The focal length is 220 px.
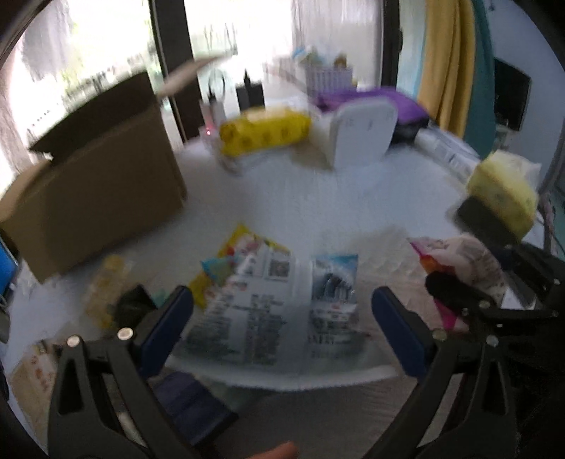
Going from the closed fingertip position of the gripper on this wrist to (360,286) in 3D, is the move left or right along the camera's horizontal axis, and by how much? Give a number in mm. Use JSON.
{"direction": "right", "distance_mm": 67}

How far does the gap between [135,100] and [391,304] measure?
464 mm

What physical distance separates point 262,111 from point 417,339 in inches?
12.86

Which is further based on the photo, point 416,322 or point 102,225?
point 102,225

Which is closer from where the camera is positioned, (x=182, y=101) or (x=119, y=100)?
(x=119, y=100)

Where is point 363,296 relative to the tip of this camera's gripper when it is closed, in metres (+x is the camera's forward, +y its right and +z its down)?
(0.031, 0.068, 0.021)

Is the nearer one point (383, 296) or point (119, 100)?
point (383, 296)

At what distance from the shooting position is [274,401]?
11.5 cm

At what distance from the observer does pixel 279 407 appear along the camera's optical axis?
112 millimetres

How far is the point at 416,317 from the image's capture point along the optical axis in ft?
0.247

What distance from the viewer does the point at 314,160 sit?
293 millimetres

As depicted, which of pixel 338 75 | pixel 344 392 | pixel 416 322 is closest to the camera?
pixel 416 322

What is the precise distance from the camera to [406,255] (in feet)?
0.591

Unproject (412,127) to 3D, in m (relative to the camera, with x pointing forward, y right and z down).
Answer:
(0.285, 0.220, -0.169)

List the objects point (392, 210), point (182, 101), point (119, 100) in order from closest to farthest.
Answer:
point (392, 210), point (119, 100), point (182, 101)

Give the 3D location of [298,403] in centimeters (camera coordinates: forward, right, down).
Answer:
(11.3, 1.2, 12.1)

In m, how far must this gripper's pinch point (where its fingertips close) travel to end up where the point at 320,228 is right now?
0.098

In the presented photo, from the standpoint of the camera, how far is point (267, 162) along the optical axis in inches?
11.93

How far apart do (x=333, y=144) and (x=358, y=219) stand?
0.086 meters

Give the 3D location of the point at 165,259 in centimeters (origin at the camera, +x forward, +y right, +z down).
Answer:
(20.8, -12.5, 3.3)

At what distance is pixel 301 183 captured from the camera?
26.3cm

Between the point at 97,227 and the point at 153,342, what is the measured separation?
0.203 m

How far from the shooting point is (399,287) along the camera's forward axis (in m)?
0.160

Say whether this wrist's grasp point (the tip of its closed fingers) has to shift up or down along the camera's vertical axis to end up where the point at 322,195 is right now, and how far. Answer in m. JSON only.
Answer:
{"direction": "up", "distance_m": 0.073}

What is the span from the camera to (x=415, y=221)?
8.05 inches

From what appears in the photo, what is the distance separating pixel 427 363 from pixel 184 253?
22.2 cm

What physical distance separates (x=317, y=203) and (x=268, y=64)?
461 mm
